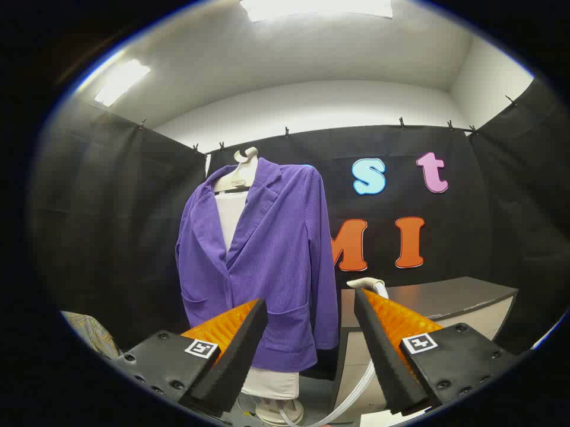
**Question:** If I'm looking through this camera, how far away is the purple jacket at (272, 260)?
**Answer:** 41.2 cm

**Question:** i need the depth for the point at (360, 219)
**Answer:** 98.1 cm

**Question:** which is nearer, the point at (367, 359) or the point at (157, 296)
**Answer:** the point at (367, 359)

